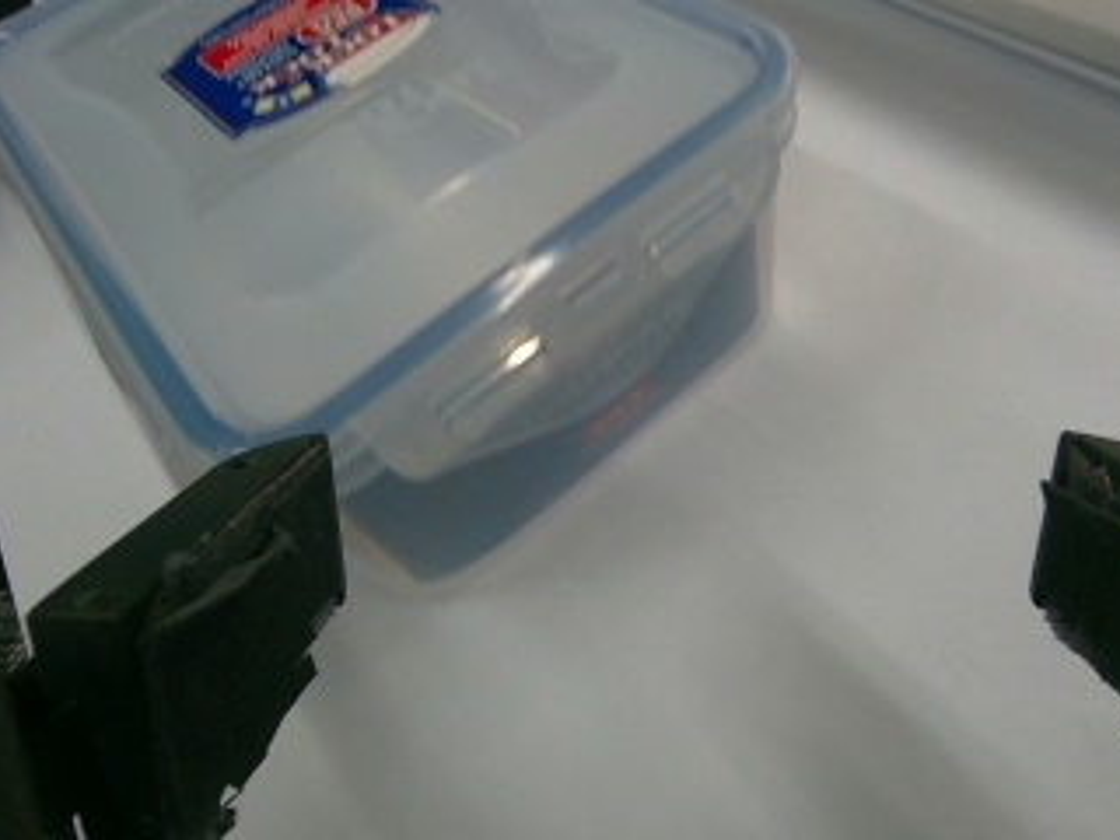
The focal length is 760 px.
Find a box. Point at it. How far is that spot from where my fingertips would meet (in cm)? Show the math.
Where the fingertips would meet: at (682, 464), depth ≈ 11.2 cm
Box: at (397, 208), depth ≈ 13.2 cm
Forward = object depth − fingertip depth = 13.2 − 11.2 = 2.0 cm
Right of the fingertips ≈ -4.8 cm
Down from the fingertips ≈ -4.3 cm
Straight-line distance = √(forward² + right² + down²) = √(2.0² + (-4.8)² + (-4.3)²) = 6.7 cm
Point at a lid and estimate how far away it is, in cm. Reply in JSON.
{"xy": [295, 162], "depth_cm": 14.3}
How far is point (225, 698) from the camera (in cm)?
6.6
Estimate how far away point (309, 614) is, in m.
0.079
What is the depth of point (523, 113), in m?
0.140
